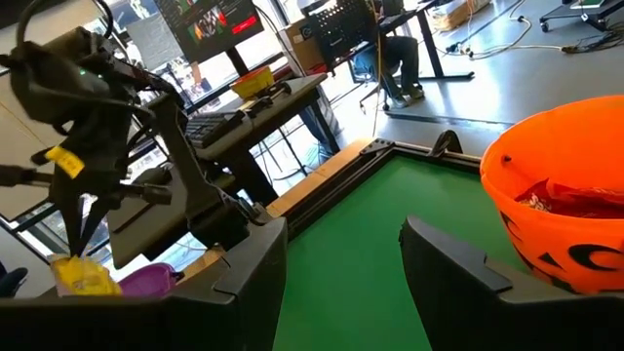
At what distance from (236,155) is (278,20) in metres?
2.854

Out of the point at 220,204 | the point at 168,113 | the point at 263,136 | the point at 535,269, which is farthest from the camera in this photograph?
the point at 263,136

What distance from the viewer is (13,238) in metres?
2.632

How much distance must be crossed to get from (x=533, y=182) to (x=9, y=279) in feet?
11.492

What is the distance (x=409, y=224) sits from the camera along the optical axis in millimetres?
97

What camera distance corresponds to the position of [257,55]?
3221mm

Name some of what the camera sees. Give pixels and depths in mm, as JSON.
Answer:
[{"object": "orange bucket", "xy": [561, 185], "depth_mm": 342}, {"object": "yellow packet", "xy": [83, 276], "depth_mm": 384}, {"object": "purple bucket", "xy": [147, 281], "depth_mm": 477}]

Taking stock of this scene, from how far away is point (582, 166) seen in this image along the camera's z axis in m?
0.335

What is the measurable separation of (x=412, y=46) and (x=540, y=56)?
106.2 centimetres

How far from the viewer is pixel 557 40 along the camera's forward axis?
9.002ft

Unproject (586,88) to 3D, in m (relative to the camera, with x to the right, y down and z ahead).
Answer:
(1.733, -0.563, 2.014)

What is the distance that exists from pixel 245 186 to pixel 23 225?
9.825 feet

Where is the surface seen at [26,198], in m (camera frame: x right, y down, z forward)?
(-2.503, 0.196, 2.694)

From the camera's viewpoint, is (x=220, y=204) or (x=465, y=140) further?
(x=465, y=140)

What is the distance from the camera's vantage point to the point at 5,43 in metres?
2.639

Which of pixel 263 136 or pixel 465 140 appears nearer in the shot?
pixel 263 136

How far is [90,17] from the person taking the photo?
115.02 inches

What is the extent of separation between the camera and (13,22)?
263.4 cm
